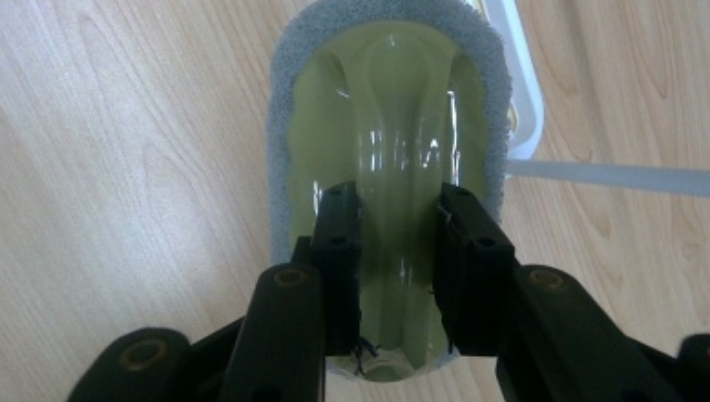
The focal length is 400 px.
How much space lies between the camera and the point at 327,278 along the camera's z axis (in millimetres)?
76

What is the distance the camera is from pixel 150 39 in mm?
177

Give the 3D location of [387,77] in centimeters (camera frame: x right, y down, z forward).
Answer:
(0.7, -2.8, 8.9)

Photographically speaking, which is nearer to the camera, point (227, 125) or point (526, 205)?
point (227, 125)

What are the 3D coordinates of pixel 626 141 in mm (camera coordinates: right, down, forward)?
(167, -36, 241)

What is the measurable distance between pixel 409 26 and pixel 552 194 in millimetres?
181

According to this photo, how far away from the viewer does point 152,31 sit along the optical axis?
0.578 ft

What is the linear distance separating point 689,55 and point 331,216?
0.916 feet

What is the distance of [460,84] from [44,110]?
0.18m

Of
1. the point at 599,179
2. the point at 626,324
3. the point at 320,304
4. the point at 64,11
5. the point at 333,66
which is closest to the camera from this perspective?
the point at 320,304

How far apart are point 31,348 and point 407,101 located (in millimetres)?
210

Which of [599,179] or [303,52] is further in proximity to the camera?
[599,179]

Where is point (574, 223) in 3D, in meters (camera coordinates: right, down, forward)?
(0.134, 0.014, 0.241)

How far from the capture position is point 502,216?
22.9 cm

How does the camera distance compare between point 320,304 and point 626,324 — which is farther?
point 626,324

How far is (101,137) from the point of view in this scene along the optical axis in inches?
7.01

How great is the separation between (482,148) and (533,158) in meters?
0.14

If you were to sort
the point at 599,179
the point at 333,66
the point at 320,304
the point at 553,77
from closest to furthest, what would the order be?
the point at 320,304 < the point at 333,66 < the point at 599,179 < the point at 553,77

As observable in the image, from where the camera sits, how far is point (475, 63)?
0.318 ft

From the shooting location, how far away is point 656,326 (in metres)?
0.27

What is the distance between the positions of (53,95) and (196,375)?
0.17 meters

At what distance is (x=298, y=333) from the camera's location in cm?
5.8

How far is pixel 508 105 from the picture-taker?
0.345 ft
